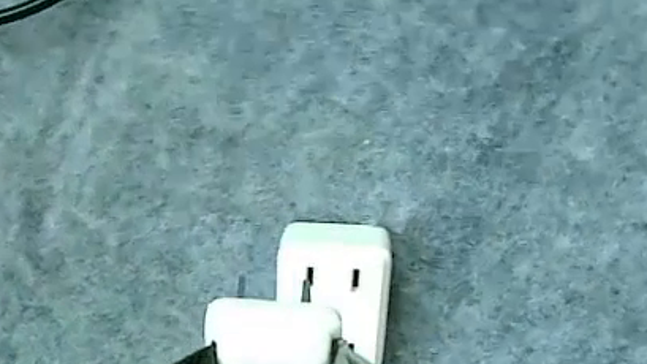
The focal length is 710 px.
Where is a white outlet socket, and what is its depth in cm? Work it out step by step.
Position in the image: (334, 280)
Edges: (278, 287), (388, 295)
Size in pixels = sqrt((388 - 278)^2 + (295 - 287)^2) = 110 px
Actual size: about 2.9 cm
Distance = focal length * actual size / size in pixels = 710 * 2.9 / 110 = 18.7 cm
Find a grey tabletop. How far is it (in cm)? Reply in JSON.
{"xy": [551, 128], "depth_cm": 18.8}
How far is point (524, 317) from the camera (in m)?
0.209
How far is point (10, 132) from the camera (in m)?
0.196
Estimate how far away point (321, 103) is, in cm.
18.8
